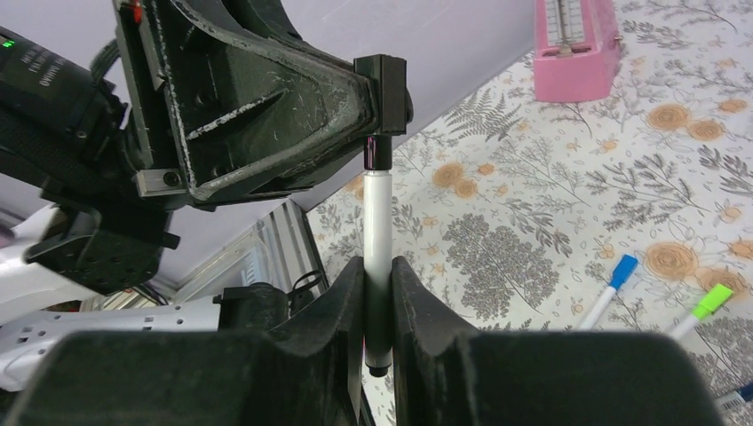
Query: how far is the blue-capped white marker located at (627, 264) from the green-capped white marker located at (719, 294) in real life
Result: Approx. 6.9cm.
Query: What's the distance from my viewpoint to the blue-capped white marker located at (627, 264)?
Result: Approx. 36.2cm.
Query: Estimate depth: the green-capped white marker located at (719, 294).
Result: Approx. 31.5cm.
